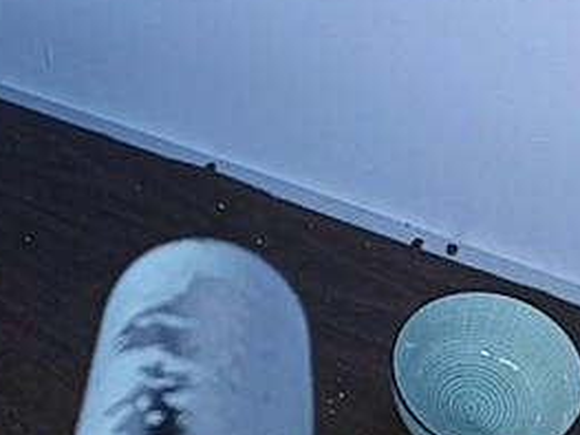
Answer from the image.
the point at [113, 153] camera distance (m)	0.609
the point at [243, 202] depth from viewpoint (m)	0.570
the point at [5, 1] observed depth (m)	0.628
the point at [329, 420] camera range (m)	0.432
3D dist the point at [113, 153] to the point at [243, 202] (m)	0.125
farther target (the point at [223, 14], the point at [16, 102])	point at [16, 102]
straight-line distance the point at [155, 45] to the point at [16, 102] (m)	0.178
